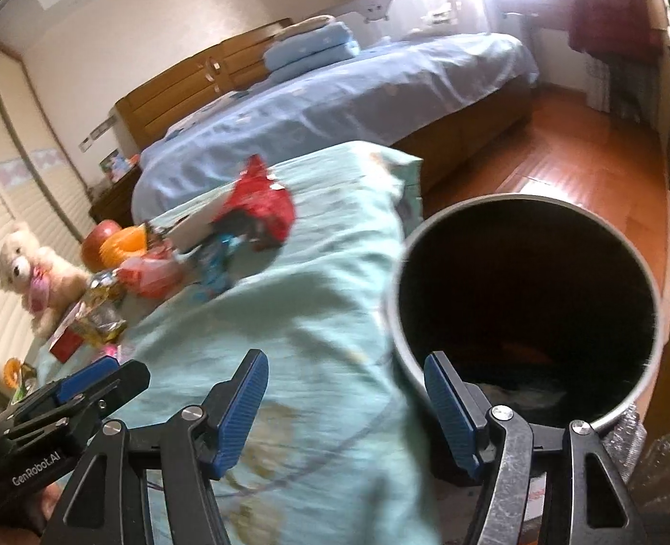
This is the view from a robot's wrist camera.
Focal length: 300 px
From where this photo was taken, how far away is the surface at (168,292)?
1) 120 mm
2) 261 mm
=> 2
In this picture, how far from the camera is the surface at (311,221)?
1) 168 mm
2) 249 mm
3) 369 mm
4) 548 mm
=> 2
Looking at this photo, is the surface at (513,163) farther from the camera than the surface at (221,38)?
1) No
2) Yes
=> 1
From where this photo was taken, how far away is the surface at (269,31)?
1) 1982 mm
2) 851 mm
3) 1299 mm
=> 1
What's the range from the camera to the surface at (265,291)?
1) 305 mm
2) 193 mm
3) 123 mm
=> 2
